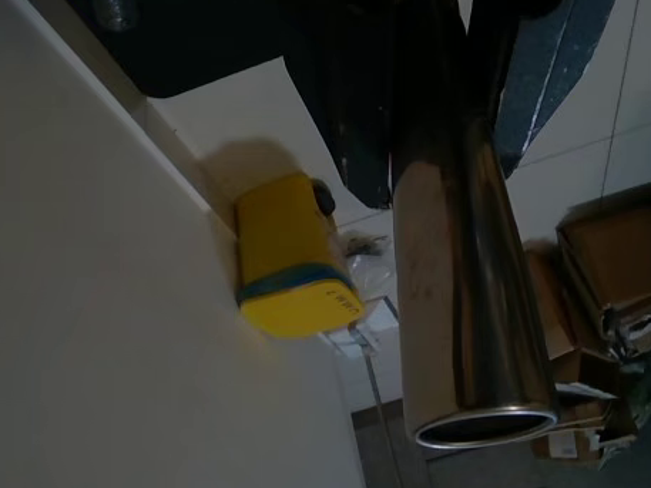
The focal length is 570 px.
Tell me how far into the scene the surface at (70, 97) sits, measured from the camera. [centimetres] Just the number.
70.0

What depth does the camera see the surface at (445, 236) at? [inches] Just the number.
2.6

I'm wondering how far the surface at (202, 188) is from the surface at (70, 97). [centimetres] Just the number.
29.3

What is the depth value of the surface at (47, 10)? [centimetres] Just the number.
68.1

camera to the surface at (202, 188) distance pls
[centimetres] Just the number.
96.3

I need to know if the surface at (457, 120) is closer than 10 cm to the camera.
Yes

